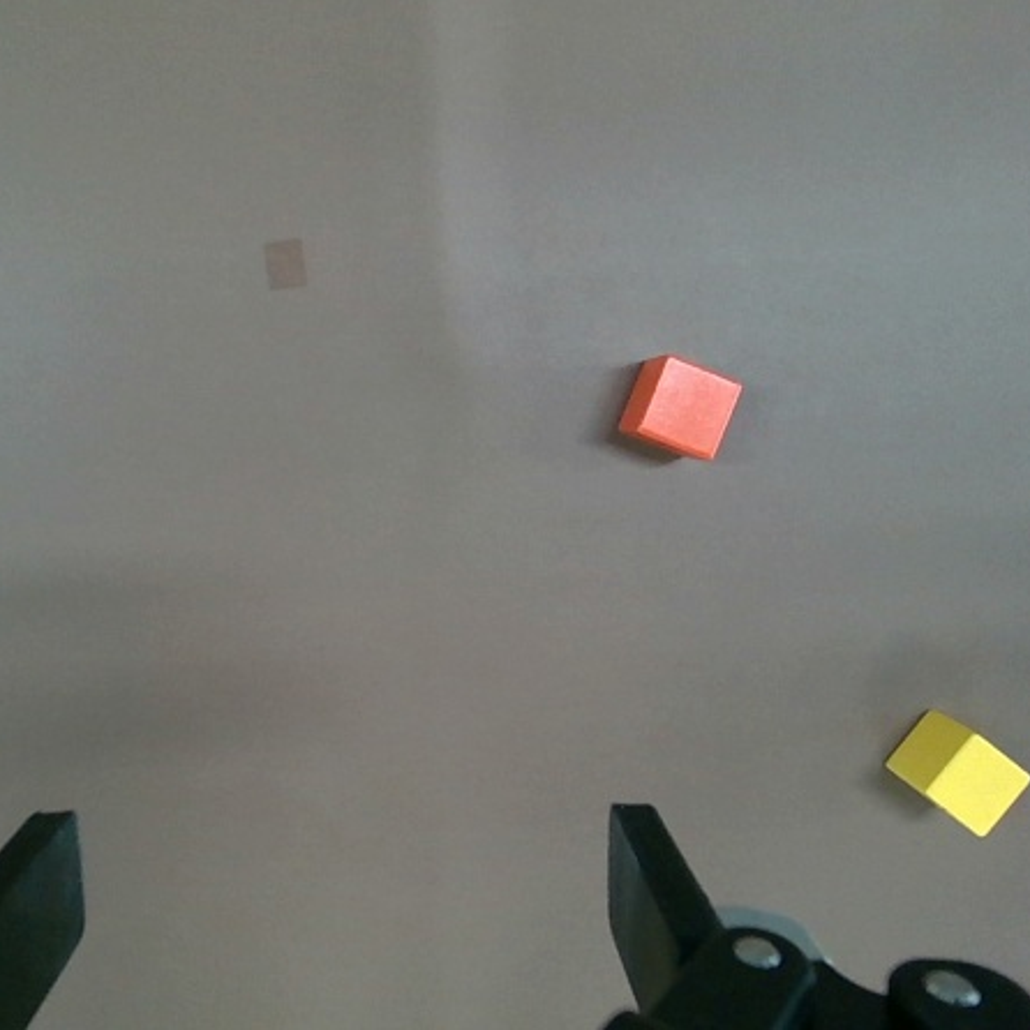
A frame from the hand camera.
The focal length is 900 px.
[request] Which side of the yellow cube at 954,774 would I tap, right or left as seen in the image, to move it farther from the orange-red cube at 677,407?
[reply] left
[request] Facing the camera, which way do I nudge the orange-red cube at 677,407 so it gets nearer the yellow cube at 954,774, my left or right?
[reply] left
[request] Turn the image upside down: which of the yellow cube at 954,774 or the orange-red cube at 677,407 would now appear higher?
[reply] the yellow cube
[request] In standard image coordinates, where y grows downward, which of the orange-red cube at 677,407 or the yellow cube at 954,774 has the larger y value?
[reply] the yellow cube
